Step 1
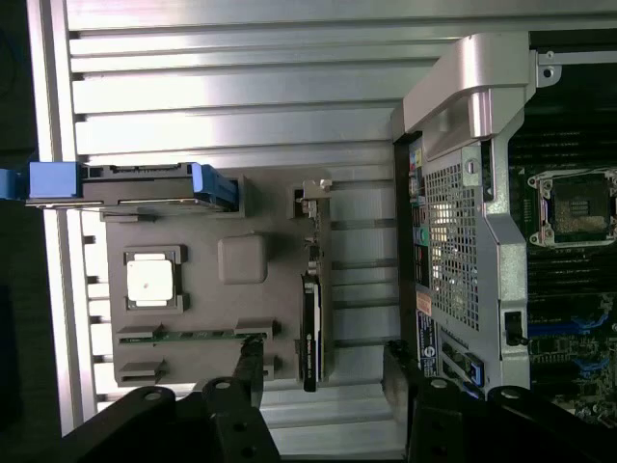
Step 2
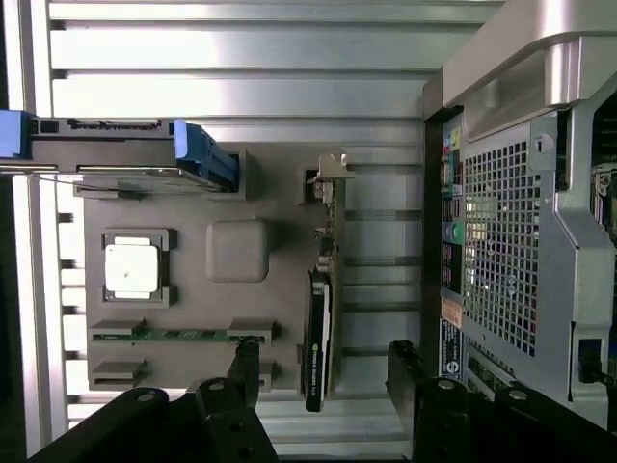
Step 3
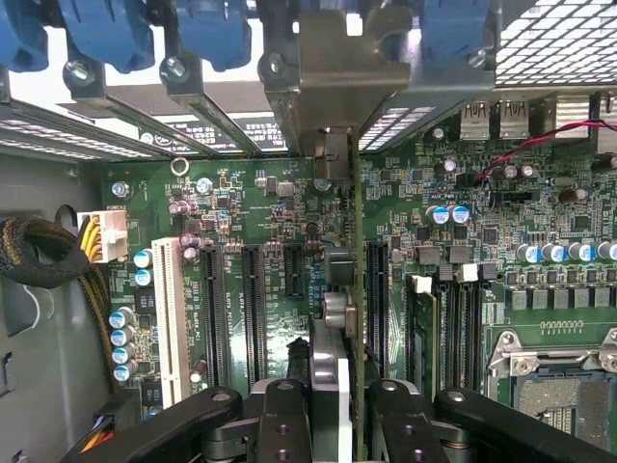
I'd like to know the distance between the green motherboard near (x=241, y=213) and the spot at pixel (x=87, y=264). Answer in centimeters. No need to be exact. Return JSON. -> {"answer_cm": 7}
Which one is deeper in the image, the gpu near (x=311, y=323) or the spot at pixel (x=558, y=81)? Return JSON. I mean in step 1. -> {"answer": "gpu near (x=311, y=323)"}
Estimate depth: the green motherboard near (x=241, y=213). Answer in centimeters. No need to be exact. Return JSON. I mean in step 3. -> {"answer_cm": 19}
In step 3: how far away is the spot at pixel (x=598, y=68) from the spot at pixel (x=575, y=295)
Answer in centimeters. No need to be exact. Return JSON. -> {"answer_cm": 11}
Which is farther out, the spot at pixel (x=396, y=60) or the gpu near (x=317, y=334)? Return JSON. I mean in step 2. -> {"answer": "spot at pixel (x=396, y=60)"}
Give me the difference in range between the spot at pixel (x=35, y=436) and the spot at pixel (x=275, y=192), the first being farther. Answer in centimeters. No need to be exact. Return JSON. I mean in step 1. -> {"answer_cm": 85}
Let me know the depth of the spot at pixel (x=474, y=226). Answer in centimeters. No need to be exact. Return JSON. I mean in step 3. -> {"answer_cm": 19}
